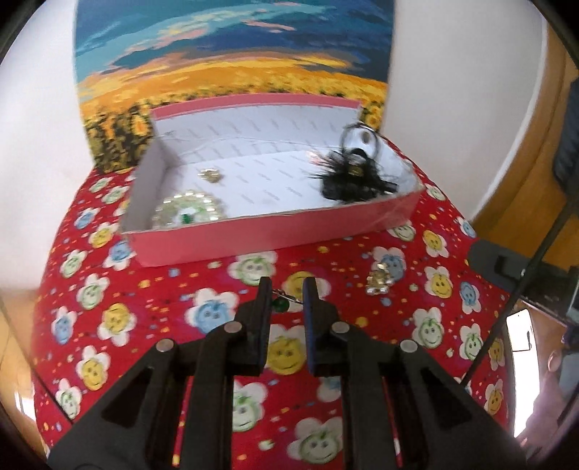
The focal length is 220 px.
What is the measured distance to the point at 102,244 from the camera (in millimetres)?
177

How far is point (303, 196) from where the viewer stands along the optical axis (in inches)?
9.33

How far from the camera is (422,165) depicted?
0.484m

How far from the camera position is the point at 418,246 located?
0.205 meters

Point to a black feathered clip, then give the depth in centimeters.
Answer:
(353, 179), 20.8 centimeters

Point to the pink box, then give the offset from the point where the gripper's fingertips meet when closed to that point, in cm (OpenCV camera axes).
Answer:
(253, 235), offset (-2.4, -3.1, 3.5)

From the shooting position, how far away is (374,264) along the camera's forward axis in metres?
0.189

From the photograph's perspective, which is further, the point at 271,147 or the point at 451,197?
the point at 451,197

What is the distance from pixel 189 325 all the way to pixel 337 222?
0.465 feet

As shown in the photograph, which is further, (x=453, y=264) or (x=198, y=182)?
(x=198, y=182)

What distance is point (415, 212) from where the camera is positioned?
238mm

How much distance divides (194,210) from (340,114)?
0.726 ft

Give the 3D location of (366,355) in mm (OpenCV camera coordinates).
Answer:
(27, 41, 62)

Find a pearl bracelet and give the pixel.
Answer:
(188,213)

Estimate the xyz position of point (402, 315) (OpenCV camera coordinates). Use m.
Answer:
(0.097, 0.070, 0.156)

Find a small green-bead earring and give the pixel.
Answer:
(281, 304)

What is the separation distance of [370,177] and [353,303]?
0.124 meters

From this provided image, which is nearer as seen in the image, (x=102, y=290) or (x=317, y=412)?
(x=317, y=412)

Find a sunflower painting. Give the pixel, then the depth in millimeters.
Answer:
(232,69), 229 millimeters

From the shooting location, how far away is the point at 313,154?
0.980ft

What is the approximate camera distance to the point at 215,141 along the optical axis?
26.3 centimetres

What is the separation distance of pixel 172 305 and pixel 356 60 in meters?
0.383
